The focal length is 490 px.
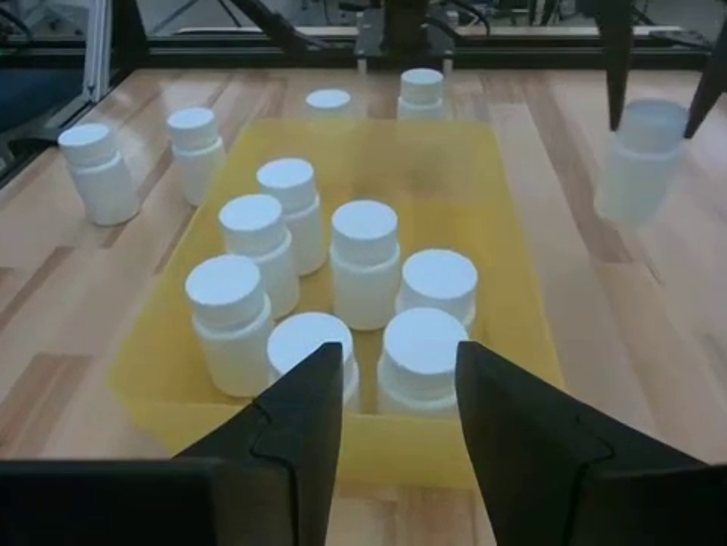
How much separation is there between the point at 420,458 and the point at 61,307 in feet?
0.847

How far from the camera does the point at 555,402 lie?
75 mm

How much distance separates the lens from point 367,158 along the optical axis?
38.9 cm

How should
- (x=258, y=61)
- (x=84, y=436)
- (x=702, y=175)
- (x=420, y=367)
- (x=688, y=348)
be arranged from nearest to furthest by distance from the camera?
1. (x=420, y=367)
2. (x=84, y=436)
3. (x=688, y=348)
4. (x=702, y=175)
5. (x=258, y=61)

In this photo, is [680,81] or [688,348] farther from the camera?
[680,81]

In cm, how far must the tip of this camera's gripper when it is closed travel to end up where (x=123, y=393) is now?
14.5

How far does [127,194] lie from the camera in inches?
15.19

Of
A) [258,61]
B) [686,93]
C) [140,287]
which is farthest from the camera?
[258,61]

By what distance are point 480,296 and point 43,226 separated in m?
0.345

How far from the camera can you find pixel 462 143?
371 millimetres

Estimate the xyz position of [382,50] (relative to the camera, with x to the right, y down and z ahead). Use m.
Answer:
(0.023, -0.278, 0.619)

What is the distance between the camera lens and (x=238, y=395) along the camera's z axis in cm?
26.3

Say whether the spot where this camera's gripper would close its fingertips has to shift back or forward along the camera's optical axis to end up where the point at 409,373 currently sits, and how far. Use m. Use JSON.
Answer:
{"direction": "forward", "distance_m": 0.085}

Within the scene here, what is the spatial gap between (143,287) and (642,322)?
325 mm

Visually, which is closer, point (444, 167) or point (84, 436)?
point (84, 436)

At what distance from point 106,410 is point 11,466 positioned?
263 mm

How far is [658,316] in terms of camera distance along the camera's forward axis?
309mm

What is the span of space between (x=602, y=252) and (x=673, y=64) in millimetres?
413

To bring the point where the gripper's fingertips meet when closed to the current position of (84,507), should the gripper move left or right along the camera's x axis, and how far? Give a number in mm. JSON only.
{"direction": "left", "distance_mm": 29}

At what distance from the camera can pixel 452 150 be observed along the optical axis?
1.234 ft

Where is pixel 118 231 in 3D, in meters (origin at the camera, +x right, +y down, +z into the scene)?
(-0.193, -0.033, 0.383)

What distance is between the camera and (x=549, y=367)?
0.658ft

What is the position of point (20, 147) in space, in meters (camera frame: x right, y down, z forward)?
(-0.348, -0.127, 0.489)

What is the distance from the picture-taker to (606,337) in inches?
11.65

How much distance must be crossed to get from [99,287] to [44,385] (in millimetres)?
81

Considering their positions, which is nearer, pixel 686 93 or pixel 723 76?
pixel 723 76

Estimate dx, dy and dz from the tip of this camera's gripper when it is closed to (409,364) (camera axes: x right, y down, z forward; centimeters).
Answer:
(1.0, 1.7, 8.6)
